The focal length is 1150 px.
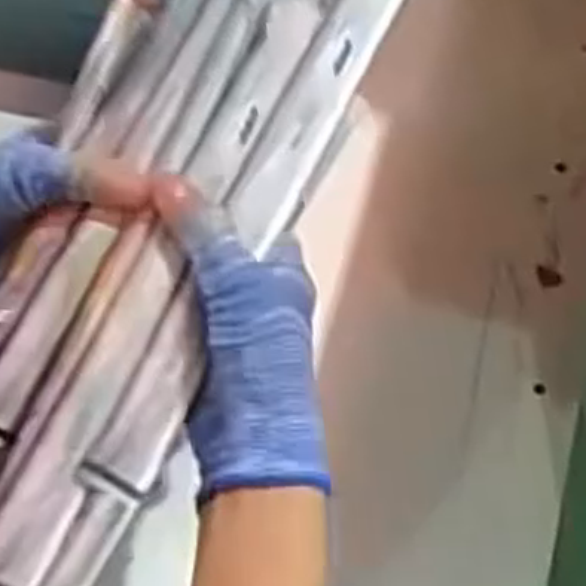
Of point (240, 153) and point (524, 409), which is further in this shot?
point (524, 409)

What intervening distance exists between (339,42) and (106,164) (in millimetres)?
123

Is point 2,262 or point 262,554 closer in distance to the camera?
point 262,554

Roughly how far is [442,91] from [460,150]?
0.130 ft

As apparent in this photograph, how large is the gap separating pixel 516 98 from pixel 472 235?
3.51 inches

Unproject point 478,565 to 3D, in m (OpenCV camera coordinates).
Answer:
(0.080, 0.118, 0.518)

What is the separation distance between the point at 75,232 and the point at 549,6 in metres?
0.355

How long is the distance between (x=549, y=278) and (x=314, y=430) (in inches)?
8.52

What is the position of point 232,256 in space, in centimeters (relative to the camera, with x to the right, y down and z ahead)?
(-2.4, -1.5, 45.2)

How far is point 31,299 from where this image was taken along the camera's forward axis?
0.460 metres

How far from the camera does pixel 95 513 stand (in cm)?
44.0

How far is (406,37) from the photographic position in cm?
66.1

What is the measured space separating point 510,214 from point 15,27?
28.8 cm

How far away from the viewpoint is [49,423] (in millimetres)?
441

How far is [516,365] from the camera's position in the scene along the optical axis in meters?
0.577

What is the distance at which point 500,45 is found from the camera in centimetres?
67.3

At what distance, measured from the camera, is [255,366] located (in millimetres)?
447

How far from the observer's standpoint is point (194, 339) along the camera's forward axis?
18.15 inches

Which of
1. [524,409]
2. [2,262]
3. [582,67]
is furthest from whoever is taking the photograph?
[582,67]

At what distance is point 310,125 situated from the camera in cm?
49.6

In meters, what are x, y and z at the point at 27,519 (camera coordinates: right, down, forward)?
(-0.098, 0.083, 0.424)

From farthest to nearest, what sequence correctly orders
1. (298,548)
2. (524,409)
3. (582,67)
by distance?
(582,67), (524,409), (298,548)

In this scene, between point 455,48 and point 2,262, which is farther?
point 455,48
